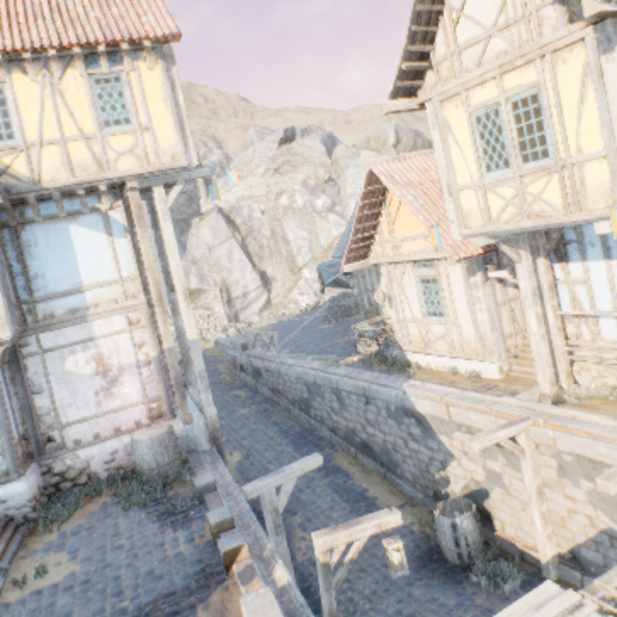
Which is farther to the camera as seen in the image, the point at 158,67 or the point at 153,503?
the point at 158,67

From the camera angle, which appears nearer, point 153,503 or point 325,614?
point 325,614

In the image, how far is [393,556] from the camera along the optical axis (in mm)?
9621

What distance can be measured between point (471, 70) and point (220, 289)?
40453mm

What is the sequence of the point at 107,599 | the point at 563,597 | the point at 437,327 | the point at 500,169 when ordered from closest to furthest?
1. the point at 563,597
2. the point at 107,599
3. the point at 500,169
4. the point at 437,327

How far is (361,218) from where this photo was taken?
16.1 m

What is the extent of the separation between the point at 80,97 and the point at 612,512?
45.3ft

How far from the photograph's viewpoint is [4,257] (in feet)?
38.9

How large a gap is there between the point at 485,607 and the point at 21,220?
12892 mm

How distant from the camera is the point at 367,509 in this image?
614 inches

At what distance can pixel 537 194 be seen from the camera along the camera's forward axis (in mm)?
9743

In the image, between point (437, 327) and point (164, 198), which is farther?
point (437, 327)

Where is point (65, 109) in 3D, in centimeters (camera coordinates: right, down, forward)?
(-549, -452, 1189)

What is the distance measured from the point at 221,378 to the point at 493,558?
15252 mm

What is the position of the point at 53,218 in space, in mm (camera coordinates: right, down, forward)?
(-5948, -2137, 12522)

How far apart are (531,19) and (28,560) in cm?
1319

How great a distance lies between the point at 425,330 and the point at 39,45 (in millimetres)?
12375

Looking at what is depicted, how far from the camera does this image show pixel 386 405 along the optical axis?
15.8 meters

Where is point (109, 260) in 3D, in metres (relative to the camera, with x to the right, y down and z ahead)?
(-4.78, -1.19, 13.01)

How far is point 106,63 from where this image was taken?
12.0 meters

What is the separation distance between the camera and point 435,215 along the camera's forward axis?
13990 millimetres

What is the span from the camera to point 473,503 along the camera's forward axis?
13.1 m

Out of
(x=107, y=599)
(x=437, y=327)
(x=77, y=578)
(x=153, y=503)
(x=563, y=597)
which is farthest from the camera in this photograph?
(x=437, y=327)
